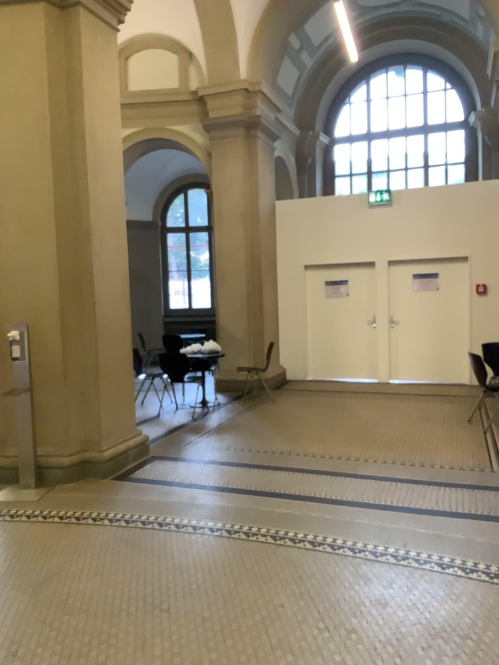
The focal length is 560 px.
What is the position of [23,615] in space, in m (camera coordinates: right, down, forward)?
(-1.10, 1.38, 2.71)

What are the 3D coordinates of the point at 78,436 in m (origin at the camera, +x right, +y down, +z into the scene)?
(-1.48, 0.91, 4.80)

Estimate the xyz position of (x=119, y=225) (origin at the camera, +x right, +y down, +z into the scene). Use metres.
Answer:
(-1.16, -0.93, 4.96)

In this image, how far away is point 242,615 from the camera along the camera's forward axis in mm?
2648

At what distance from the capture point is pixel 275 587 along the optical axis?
2.89m

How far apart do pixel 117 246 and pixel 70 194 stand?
1.89 feet

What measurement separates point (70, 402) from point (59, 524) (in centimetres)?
123

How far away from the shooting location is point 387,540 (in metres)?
3.40

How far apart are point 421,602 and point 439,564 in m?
0.42

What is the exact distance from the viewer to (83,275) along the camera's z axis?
15.7ft

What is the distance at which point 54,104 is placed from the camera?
182 inches

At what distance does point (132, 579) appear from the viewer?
3.01 meters

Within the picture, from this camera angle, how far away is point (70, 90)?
15.3 ft

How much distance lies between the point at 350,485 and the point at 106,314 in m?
2.51

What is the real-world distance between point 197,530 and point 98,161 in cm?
318

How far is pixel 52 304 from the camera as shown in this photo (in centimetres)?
462

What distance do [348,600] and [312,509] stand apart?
1.18 metres

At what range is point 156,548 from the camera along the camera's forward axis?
3375 millimetres
